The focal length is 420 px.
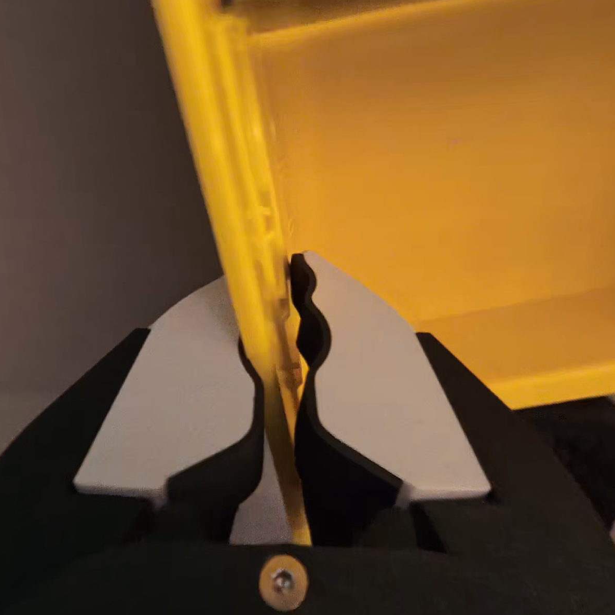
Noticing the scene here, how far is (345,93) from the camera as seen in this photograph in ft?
0.51

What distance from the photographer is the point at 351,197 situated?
172 millimetres

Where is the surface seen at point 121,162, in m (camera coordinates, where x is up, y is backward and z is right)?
(0.059, -0.161, -0.074)

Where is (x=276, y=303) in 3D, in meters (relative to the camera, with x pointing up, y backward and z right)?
(0.002, -0.109, -0.008)

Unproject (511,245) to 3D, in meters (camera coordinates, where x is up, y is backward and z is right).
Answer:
(0.029, -0.190, 0.091)

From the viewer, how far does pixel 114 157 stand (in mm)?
160

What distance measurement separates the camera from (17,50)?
0.458 ft

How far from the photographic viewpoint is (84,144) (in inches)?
6.16

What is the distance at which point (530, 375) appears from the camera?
0.17m

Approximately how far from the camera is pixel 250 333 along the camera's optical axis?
9.0cm

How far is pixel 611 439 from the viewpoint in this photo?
0.771ft

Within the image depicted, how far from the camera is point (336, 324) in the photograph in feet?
0.32
